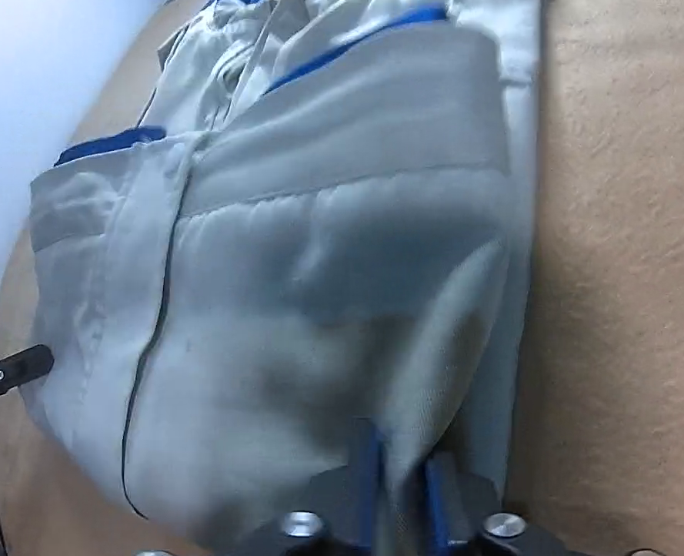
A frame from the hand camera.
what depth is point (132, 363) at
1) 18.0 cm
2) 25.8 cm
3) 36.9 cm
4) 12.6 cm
1) 18.0 cm
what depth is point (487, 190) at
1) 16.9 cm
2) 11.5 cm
2) 11.5 cm
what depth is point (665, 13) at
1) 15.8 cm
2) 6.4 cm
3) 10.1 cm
1) 15.8 cm
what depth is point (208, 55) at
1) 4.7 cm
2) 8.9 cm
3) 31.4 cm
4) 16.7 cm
3) 31.4 cm
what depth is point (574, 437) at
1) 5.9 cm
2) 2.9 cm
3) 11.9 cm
3) 11.9 cm
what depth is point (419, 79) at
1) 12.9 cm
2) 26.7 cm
1) 12.9 cm
